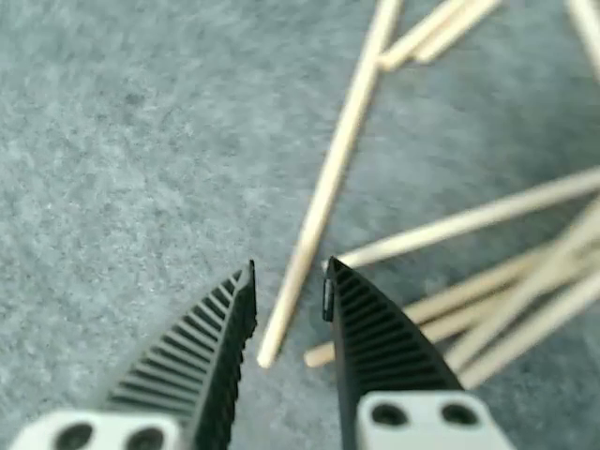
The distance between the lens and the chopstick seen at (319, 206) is 14.4 centimeters.
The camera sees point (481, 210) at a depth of 14.2 centimeters.
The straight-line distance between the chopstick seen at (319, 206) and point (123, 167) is 7.4 centimeters.
